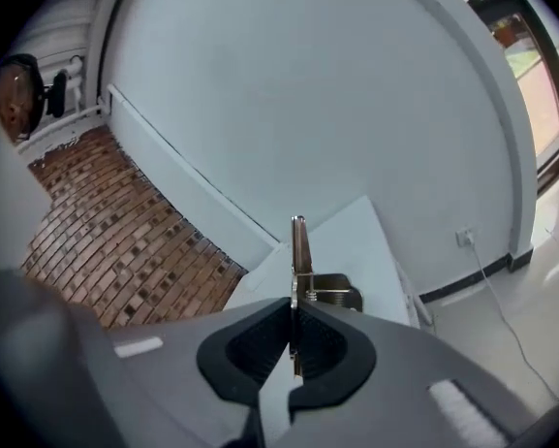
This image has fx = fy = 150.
Input: How much further from the lens than the spot at (209, 123) is the spot at (175, 174)? Use cm. Reply in plain English.
Output: About 21.6 centimeters further away.
Input: Along the viewing direction, how far away is the board at pixel (353, 246)? Use cm. Reply in plain English.
Output: The board at pixel (353, 246) sits about 27.8 centimeters away.
Input: Can you tell me which is farther away, the spot at (191, 269) or the spot at (371, 247)? Reply in plain English.
Output: I think the spot at (191, 269).
Input: In terms of depth, which comes first from the camera: the spot at (401, 246) or the spot at (413, 160)? Reply in plain English.
Output: The spot at (413, 160) is nearer the lens.
Input: From this vantage point, how far off is the spot at (172, 120)? Use cm. Reply in plain English.
Output: The spot at (172, 120) sits about 46.3 centimeters away.
Input: need distance the spot at (401, 246) to the board at pixel (353, 246)
Use cm. Reply in plain English.
Output: That's roughly 30.7 centimeters.
